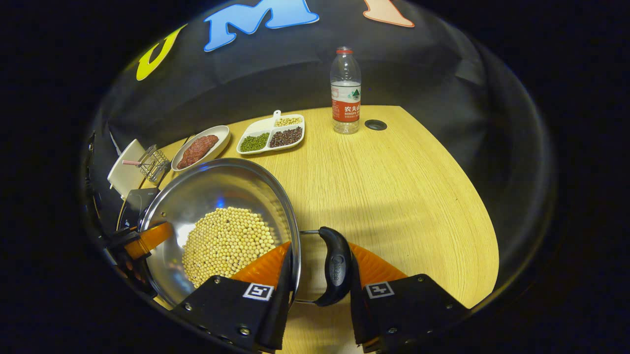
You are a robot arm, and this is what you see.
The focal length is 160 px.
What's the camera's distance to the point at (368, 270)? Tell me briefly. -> 0.086 m, roughly.
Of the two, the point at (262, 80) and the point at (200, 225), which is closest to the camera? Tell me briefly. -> Looks like the point at (200, 225).
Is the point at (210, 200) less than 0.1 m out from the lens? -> no
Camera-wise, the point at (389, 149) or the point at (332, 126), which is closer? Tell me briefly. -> Going with the point at (389, 149).
